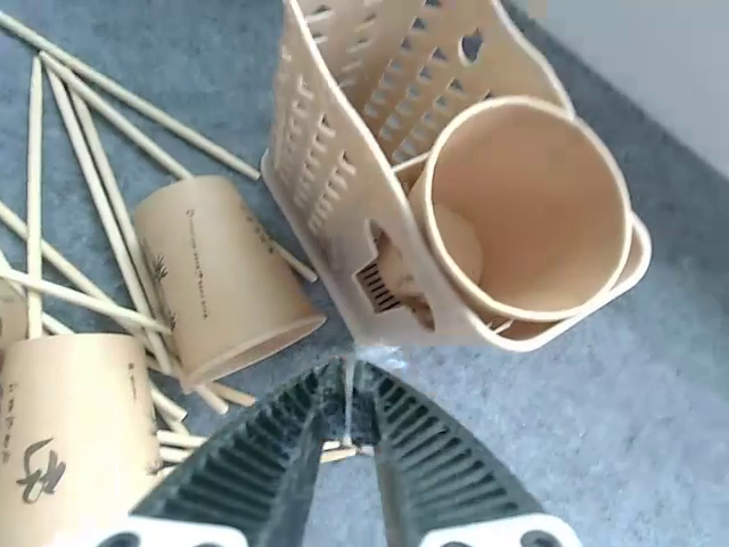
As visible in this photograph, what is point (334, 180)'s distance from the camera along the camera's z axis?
20.6 cm

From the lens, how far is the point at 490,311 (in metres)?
0.16

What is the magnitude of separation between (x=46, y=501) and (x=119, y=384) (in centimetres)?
4.8

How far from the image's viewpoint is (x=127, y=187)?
28.5 cm

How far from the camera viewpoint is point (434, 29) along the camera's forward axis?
217mm

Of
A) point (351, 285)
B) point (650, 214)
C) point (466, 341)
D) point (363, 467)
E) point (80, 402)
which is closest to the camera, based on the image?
point (466, 341)

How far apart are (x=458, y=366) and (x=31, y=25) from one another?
0.32 meters

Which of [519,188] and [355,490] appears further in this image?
[355,490]

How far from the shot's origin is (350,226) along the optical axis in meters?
0.22

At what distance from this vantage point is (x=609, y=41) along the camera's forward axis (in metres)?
0.37

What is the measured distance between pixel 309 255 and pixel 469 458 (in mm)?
224

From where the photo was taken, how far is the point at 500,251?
0.796ft

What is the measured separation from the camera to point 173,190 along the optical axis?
237mm

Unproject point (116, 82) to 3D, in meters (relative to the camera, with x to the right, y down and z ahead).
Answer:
(-0.149, -0.109, 0.294)

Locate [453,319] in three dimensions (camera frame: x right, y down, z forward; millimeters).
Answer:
(25, 15, 169)

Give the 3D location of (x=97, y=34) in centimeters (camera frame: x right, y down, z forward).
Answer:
(-16.1, -13.8, 29.6)

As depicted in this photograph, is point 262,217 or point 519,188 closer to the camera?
point 519,188

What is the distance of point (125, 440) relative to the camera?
0.671 ft

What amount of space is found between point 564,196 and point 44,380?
0.21 m

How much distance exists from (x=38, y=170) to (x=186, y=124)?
0.263 ft

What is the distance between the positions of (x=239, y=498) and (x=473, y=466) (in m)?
0.04

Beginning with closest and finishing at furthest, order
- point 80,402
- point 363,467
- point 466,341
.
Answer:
point 466,341, point 80,402, point 363,467

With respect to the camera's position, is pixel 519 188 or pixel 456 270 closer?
pixel 456 270
